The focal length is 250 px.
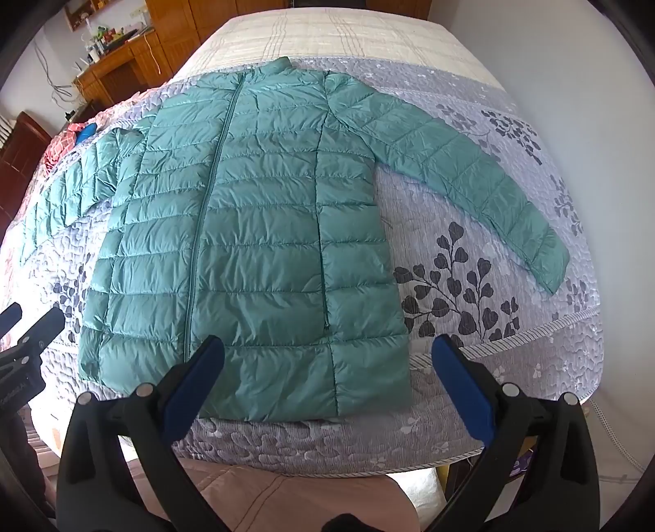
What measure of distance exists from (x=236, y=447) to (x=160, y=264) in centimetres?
22.6

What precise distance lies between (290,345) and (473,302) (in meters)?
0.22

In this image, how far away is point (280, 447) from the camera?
0.21 metres

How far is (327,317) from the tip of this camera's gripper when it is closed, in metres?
0.12

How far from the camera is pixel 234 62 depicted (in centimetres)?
42.4

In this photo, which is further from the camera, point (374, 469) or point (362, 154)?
point (362, 154)

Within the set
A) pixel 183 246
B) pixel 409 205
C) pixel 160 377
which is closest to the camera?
pixel 160 377

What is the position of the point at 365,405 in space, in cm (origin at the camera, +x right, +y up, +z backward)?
(3.5, -13.0, -21.2)

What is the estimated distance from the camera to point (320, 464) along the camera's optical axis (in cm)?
20.8

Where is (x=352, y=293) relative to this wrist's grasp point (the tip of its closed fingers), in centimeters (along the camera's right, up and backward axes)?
(2.3, 1.2, -11.7)

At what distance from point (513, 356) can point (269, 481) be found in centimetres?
31.7

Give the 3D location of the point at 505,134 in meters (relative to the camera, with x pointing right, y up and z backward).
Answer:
(0.365, 0.276, -0.367)

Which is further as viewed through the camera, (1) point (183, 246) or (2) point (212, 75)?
(2) point (212, 75)

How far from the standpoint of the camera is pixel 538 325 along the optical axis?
0.26m

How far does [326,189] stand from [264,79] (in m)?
0.28

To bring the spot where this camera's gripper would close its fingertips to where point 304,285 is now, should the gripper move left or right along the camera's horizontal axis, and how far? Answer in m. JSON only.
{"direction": "left", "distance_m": 0.025}

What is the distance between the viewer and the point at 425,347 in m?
0.25

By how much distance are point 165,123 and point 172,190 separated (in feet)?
0.58

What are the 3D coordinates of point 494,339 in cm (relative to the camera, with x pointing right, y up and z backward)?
(20.4, -8.7, -25.1)

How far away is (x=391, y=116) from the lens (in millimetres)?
326

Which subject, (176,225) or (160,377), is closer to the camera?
(160,377)

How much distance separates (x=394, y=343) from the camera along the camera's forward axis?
23.0 cm

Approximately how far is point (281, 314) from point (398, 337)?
4.56 inches

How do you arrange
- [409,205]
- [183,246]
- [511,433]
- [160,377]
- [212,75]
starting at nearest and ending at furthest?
[511,433] → [160,377] → [183,246] → [409,205] → [212,75]

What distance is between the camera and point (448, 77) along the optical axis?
1.384ft

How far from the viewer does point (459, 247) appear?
0.28m

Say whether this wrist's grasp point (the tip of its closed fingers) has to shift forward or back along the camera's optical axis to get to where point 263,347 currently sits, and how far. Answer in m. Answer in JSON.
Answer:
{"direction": "forward", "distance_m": 0.095}
